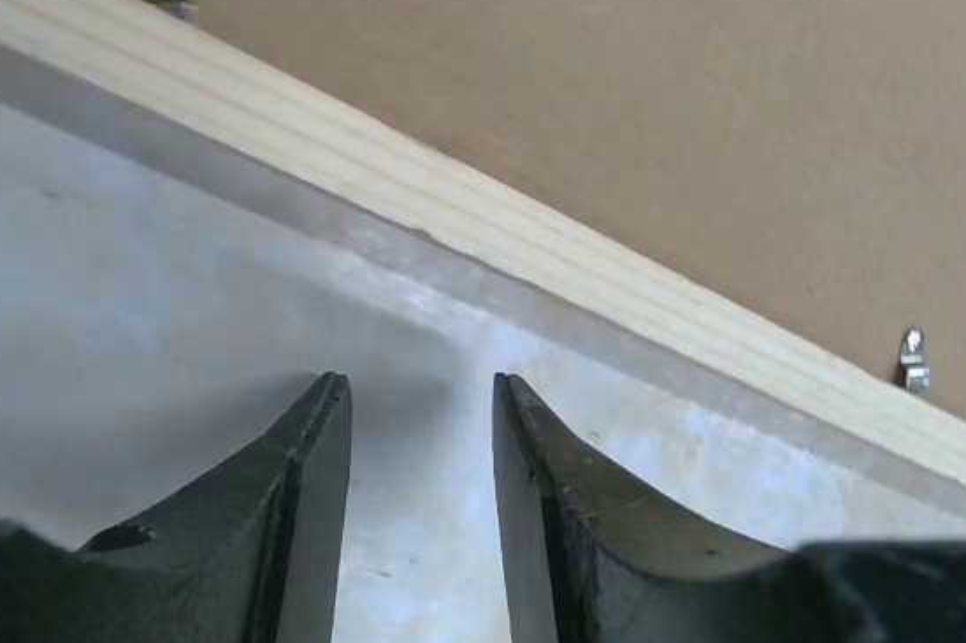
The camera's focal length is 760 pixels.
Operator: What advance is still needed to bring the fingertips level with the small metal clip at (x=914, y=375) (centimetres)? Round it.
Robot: 3 cm.
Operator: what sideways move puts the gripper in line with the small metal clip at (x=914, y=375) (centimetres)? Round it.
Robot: Right by 13 cm.
